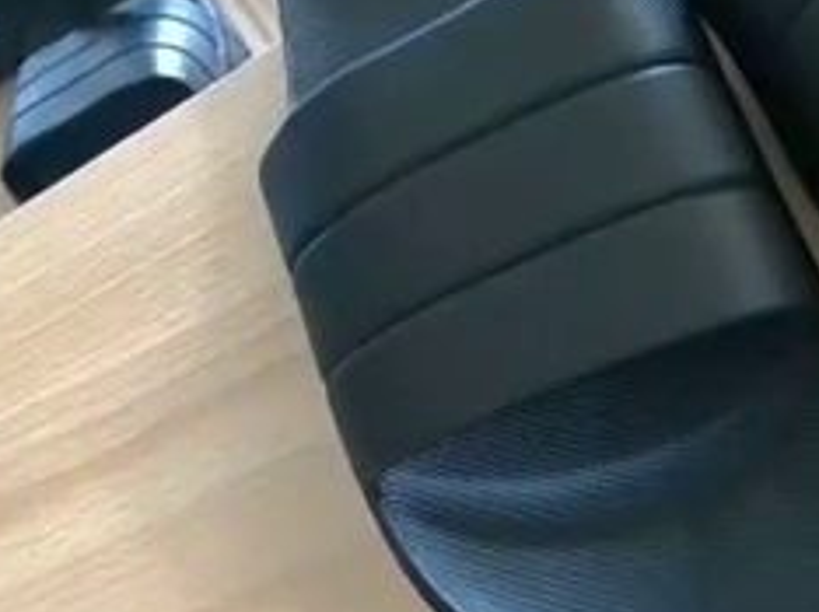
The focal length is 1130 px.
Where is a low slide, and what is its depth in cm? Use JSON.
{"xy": [607, 410], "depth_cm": 22.6}
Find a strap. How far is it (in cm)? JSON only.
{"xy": [582, 19], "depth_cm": 20.2}
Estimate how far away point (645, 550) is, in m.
0.215
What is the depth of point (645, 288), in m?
0.195
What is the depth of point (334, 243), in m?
0.222
